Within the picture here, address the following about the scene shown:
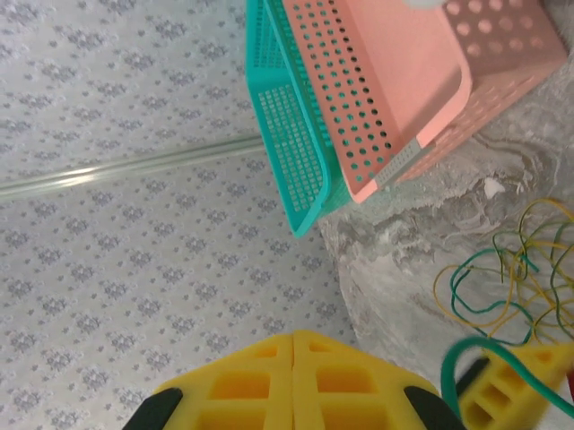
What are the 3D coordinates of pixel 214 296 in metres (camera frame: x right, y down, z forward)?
(-0.170, 0.187, 0.810)

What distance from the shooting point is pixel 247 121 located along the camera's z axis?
0.874m

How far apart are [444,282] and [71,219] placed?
32.34 inches

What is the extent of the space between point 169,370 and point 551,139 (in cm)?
77.3

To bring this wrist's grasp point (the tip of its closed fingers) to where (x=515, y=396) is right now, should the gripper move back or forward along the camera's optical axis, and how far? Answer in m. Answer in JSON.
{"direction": "forward", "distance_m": 0.060}

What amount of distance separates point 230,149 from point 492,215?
0.724 metres

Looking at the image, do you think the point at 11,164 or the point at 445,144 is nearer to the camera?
the point at 445,144

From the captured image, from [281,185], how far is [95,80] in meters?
0.379

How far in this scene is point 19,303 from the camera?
0.757m

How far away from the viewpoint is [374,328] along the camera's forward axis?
2.091ft

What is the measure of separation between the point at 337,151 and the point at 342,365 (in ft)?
1.111

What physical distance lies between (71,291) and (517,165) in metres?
0.861

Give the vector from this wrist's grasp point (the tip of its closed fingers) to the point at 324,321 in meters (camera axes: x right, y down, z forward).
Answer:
(0.083, 0.213, 0.728)

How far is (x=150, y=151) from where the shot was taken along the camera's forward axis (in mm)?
872

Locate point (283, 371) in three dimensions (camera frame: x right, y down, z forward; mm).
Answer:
(-1, 31, 69)

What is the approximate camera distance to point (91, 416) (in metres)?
0.705

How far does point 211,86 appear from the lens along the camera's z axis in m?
0.718

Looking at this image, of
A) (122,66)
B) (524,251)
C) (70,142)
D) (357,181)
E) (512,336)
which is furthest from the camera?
(70,142)

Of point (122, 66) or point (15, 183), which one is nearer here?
point (122, 66)

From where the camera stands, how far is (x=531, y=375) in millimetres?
151

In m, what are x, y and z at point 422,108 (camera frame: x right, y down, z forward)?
(0.137, -0.109, 0.355)

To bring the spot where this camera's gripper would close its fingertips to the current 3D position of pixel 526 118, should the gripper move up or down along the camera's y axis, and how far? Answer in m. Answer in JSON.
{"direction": "up", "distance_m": 0.105}

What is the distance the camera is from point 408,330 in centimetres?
50.9

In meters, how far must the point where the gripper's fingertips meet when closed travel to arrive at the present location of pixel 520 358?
0.133

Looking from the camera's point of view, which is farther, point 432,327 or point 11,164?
point 11,164

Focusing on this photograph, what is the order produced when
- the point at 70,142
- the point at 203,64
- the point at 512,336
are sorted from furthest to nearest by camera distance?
the point at 70,142, the point at 203,64, the point at 512,336

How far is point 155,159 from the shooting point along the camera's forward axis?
881 mm
